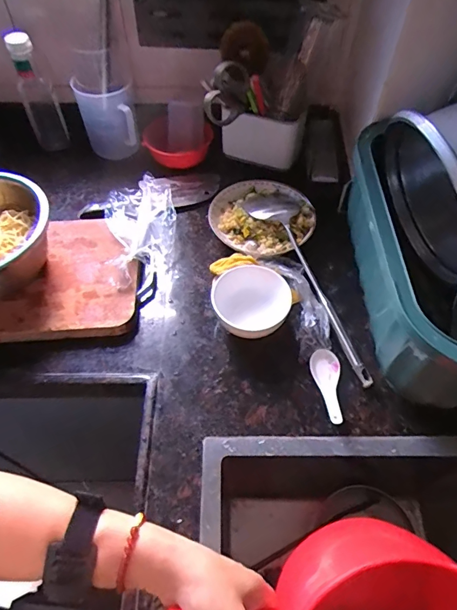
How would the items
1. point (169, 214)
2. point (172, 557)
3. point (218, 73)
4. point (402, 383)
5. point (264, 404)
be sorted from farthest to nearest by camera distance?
point (169, 214) → point (218, 73) → point (264, 404) → point (402, 383) → point (172, 557)

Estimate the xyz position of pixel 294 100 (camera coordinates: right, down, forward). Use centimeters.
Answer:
(11.3, -35.3, 71.5)

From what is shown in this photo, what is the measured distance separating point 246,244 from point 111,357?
28.8cm

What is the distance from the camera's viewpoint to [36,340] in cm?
60.4

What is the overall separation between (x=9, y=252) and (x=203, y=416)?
376 millimetres

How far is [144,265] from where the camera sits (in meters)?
0.66

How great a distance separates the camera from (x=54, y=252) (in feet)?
2.21

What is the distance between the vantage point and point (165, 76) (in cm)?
87.1

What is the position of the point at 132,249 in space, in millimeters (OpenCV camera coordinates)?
(-156, -91, 670)

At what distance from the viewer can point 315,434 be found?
0.54 meters

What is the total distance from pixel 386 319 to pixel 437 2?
1.362ft

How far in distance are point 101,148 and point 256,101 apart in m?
0.36

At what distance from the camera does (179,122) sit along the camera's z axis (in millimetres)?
825

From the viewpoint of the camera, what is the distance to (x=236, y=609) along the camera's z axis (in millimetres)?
300

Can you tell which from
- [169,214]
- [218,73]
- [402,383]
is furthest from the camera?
[169,214]

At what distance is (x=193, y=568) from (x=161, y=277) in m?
0.45

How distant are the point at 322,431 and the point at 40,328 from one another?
41.6cm

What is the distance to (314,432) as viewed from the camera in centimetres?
54.2

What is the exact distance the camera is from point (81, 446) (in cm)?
64.5

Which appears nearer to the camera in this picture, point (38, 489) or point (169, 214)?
point (38, 489)

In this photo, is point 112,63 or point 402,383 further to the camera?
point 112,63

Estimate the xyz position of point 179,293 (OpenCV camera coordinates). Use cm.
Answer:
(-8.0, -1.9, 66.6)

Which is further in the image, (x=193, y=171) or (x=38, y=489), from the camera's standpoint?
(x=193, y=171)
